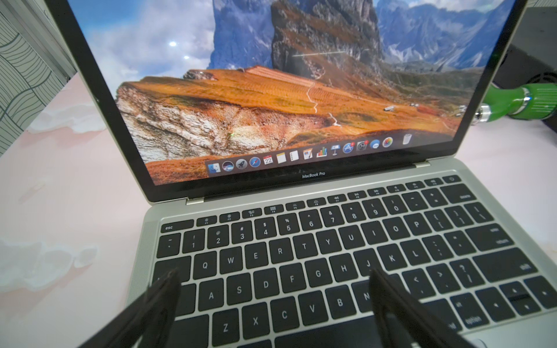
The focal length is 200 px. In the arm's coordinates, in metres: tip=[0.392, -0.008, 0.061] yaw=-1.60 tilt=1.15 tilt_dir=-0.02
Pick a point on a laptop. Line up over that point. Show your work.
Laptop: pixel (289, 115)
Where the gripper would land: (277, 296)
Offset right in the picture ≈ 0.010 m
Offset up in the picture ≈ 0.104 m
Picture right, in the arm's axes = (cos(yaw), sin(yaw)) = (cos(-1.60), sin(-1.60)) = (-0.029, -1.000)
Picture up, in the arm's axes = (-sin(yaw), cos(yaw)) = (1.000, -0.029)
Move = offset right × picture right + offset up × picture up = 0.010 × (-0.029, -1.000) + 0.104 × (1.000, -0.029) = (0.104, -0.013) m
New position = tip + move = (0.392, -0.008) + (0.104, -0.013) = (0.496, -0.021) m
Length of the move = √(0.104² + (-0.013)²) = 0.105 m
Lined up to begin with (within 0.02 m)? 0.105 ≥ 0.02, so no
